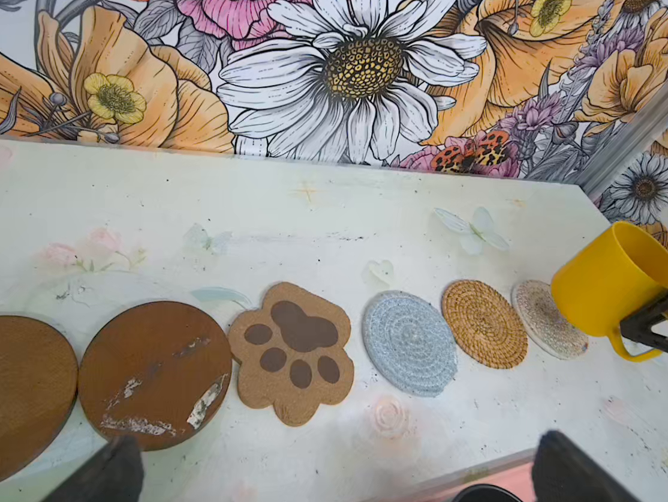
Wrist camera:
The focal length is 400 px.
What distance is the yellow mug from the robot's fingertips?
[A] 40.4 cm [B] 70.1 cm
A
